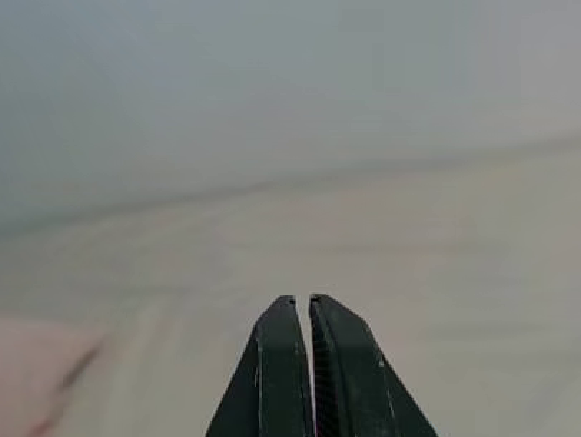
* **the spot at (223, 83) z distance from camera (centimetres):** 81.9
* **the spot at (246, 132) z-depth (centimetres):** 85.5
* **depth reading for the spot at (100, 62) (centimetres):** 79.8
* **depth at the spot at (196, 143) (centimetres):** 86.0
